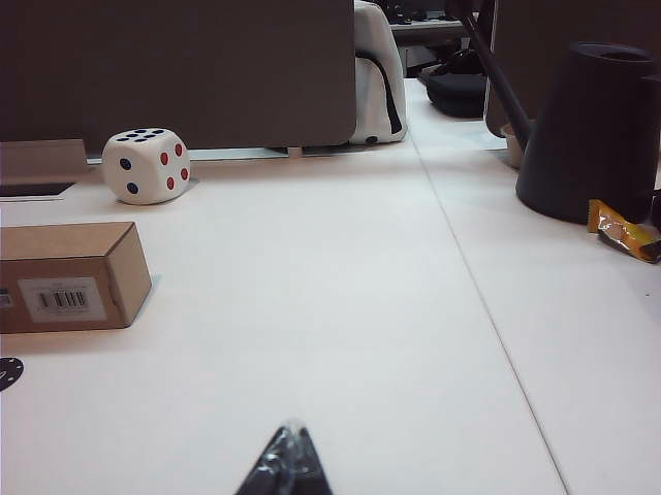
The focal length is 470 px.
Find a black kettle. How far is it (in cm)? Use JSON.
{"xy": [591, 143], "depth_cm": 47.8}
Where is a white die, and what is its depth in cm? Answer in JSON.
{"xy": [146, 167], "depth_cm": 58.3}
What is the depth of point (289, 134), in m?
0.73
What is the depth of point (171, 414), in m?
0.30
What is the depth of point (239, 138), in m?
0.74
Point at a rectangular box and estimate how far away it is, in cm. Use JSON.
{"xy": [76, 275], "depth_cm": 36.0}
